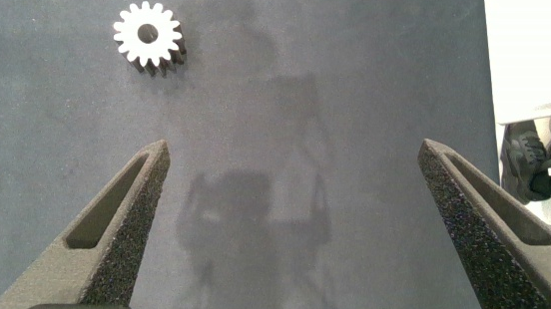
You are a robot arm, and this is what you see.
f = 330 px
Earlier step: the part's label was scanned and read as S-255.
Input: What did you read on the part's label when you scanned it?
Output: The label read S-255.
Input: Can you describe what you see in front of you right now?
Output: I'm looking down at a dark grey surface with a pale toothed gear near the top left and soft shadows across the middle. My two gripper fingers come in from the lower left and lower right. At the right edge there's a white surface and part of a dark shoe.
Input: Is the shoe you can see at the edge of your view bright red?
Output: No, it's dark, nearly black.
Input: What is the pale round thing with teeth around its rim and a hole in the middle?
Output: A gear
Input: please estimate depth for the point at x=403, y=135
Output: 305 millimetres
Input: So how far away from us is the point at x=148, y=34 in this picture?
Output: 258 millimetres
